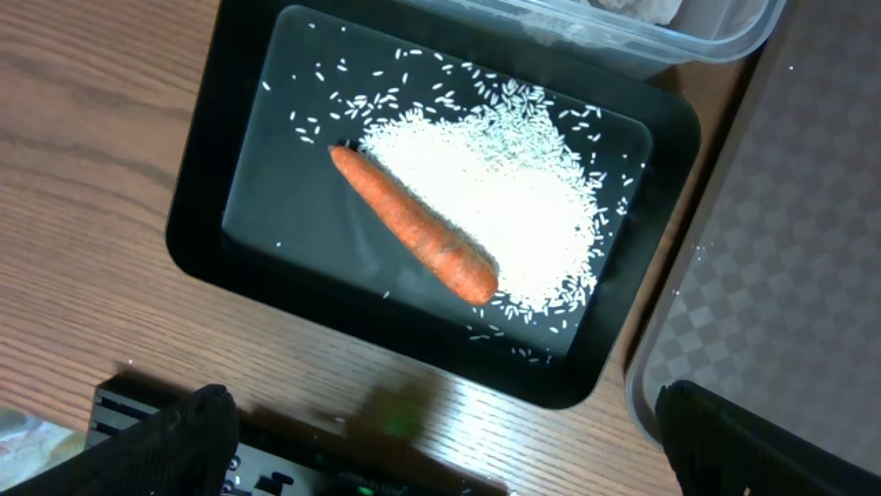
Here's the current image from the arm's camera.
Prompt: How far to the side of the end effector does the black tray located at <267, 243> lie?
Response: Left 11.9 centimetres.

Prompt: What is the current distance between the fingertips and the carrot located at <442, 250>?
Response: ~17.6 centimetres.

Prompt: Tell me the along-axis distance from the gripper's tips to the black tray located at <267, 243>.
Response: ~20.3 centimetres.

